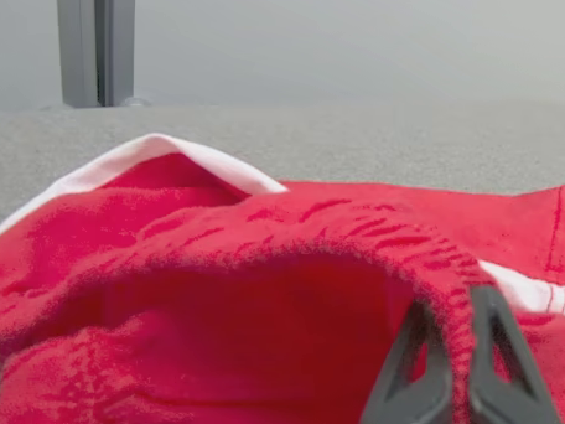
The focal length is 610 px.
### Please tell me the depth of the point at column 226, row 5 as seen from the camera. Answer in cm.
64.3 centimetres.

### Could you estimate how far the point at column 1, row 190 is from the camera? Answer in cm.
27.4 centimetres.

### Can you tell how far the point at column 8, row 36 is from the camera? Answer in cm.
57.7 centimetres.

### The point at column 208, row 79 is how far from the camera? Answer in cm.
68.6 centimetres.

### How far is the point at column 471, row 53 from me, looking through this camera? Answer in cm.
81.5 centimetres.

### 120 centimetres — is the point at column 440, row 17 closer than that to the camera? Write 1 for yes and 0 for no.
1

